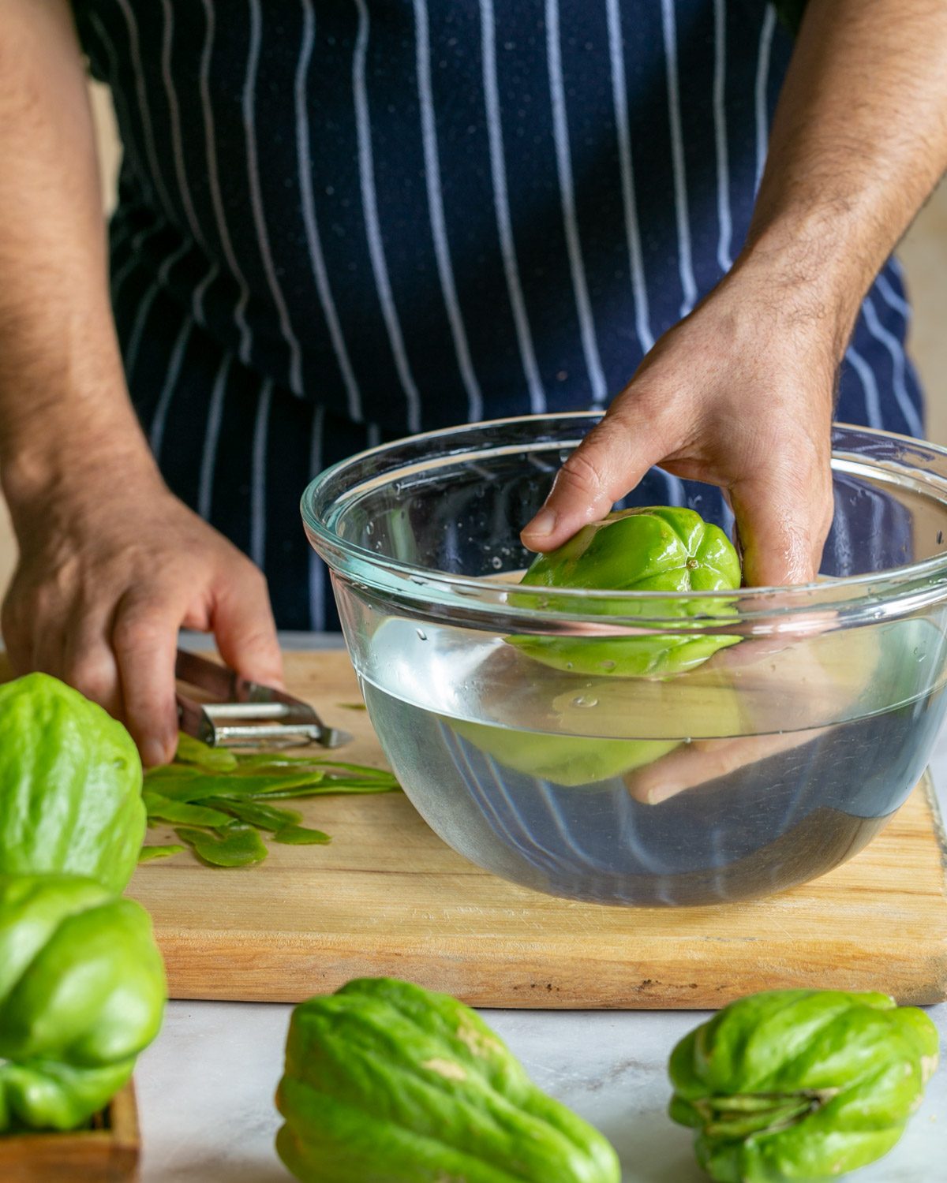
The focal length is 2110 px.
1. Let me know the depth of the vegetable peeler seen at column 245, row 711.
It's roughly 113.1 cm from the lens.
